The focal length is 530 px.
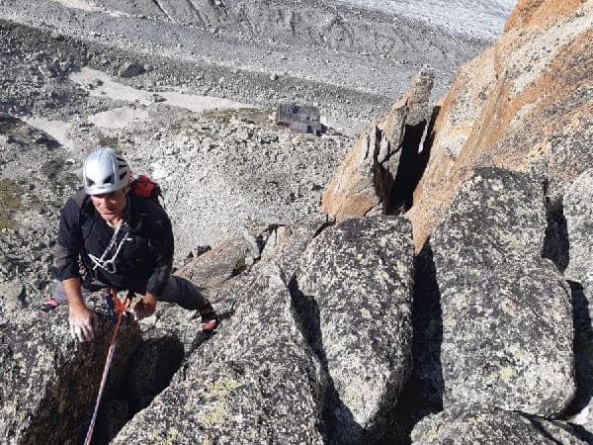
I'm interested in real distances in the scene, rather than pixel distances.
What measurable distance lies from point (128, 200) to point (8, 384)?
2947 millimetres

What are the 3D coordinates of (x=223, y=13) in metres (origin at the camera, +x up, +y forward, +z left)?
(22.28, 56.59, 7.74)

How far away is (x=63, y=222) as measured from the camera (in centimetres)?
814

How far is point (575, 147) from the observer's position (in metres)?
10.0

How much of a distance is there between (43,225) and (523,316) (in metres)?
25.6

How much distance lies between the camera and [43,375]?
21.2 ft

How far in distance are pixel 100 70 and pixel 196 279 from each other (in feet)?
111

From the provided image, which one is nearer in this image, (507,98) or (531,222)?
(531,222)

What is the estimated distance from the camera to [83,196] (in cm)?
789

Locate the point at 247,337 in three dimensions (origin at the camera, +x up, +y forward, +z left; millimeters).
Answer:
(-1465, 6758, 623)

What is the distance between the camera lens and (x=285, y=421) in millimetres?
5332

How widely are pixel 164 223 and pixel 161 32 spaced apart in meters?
46.6

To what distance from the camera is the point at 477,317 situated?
674cm

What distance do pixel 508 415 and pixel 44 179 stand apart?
3087cm

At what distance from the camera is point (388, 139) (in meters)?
20.8

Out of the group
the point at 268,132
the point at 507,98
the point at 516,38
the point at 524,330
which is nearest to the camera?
the point at 524,330

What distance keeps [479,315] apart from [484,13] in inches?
2917

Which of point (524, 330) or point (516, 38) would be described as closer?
point (524, 330)

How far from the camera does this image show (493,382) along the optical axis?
6188 mm

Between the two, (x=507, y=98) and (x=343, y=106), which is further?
(x=343, y=106)

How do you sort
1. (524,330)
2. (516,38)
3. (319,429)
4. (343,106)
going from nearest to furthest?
1. (319,429)
2. (524,330)
3. (516,38)
4. (343,106)

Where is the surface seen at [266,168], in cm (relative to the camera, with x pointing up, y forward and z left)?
(332, 3275, 186)

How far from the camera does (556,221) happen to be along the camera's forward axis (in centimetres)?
893
